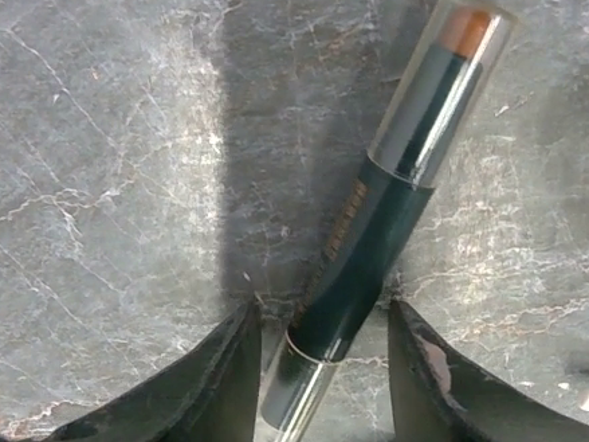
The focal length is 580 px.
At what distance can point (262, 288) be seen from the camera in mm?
148

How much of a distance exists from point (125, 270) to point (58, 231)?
0.060 ft

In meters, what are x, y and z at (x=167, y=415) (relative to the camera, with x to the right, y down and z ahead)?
(-0.017, 0.027, 0.079)

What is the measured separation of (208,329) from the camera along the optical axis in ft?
0.51

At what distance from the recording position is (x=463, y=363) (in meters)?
0.10

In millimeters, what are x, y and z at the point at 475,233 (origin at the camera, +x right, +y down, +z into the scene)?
(44, 3, 139)

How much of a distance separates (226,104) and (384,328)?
0.07 m

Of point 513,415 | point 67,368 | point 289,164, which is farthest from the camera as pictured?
point 67,368

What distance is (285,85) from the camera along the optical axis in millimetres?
127

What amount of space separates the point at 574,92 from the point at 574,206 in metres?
0.03

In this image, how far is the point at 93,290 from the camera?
0.497ft

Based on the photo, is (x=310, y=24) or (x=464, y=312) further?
(x=464, y=312)

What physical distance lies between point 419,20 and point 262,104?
3.8 centimetres

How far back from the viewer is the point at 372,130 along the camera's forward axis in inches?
5.10

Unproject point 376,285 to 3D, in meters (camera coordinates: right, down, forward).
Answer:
(0.020, 0.015, 0.138)

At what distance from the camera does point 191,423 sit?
75 mm

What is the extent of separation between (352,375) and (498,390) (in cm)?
7.4

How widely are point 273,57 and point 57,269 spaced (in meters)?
0.08

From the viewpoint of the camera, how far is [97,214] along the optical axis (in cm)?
14.2

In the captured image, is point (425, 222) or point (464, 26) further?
point (425, 222)

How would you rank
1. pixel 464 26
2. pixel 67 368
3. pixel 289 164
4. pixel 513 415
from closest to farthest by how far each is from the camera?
pixel 513 415 < pixel 464 26 < pixel 289 164 < pixel 67 368

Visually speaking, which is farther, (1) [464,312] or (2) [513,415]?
(1) [464,312]

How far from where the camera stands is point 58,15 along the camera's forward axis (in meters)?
0.12
